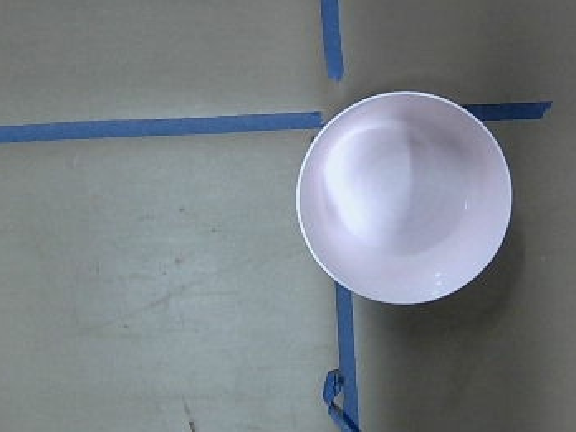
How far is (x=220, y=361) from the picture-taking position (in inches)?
19.50

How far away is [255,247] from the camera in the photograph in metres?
0.477

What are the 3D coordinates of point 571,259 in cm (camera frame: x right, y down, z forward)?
(17.6, 2.7, 46.0)

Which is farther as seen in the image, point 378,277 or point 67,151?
point 67,151

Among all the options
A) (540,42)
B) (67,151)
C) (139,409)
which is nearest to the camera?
(540,42)

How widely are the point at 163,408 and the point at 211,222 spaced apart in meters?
0.126

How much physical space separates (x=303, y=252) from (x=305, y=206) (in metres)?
0.051

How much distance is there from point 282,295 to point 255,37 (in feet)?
0.517

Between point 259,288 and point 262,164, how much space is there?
7.8cm

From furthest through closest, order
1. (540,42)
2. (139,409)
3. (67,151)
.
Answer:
1. (139,409)
2. (67,151)
3. (540,42)

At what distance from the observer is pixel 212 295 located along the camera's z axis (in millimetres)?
486

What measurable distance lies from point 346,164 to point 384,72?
0.194 feet

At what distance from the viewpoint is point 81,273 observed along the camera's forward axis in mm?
490

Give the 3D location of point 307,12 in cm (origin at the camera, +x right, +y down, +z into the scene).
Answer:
(1.1, -11.8, 44.3)

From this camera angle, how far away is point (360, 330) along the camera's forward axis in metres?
0.483

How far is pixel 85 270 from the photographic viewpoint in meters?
0.489

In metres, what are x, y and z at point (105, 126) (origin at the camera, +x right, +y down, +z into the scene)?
(-0.107, -0.053, 0.468)

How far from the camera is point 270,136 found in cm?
46.1

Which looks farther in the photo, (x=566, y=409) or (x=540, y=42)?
(x=566, y=409)

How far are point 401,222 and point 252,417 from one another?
0.525 feet

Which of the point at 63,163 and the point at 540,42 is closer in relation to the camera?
the point at 540,42

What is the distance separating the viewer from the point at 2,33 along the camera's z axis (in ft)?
1.516

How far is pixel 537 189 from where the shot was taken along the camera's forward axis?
453 mm
